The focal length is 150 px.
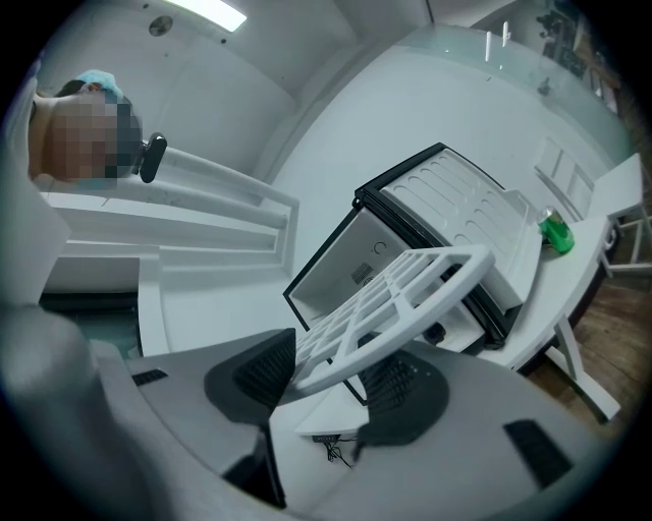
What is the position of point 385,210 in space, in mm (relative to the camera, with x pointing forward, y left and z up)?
(318, -128, 105)

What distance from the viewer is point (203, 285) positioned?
73.9 cm

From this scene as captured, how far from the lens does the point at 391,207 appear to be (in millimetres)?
306

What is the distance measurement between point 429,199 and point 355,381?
535 millimetres

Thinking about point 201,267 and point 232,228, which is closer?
point 201,267

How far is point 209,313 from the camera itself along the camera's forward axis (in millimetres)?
656

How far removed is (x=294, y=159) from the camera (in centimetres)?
133.2

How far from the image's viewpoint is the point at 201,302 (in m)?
0.663

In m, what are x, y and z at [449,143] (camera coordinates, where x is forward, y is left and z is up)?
(0.582, -0.662, 0.617)

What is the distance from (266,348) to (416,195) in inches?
15.97

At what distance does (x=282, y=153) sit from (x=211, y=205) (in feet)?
4.071

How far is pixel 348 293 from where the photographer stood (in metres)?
0.627

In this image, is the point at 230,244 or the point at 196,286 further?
the point at 230,244

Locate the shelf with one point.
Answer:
(397, 305)

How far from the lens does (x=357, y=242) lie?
512 mm

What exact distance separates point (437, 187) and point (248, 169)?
7.725 feet

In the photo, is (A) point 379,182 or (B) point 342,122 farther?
(B) point 342,122

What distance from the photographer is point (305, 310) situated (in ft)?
1.651
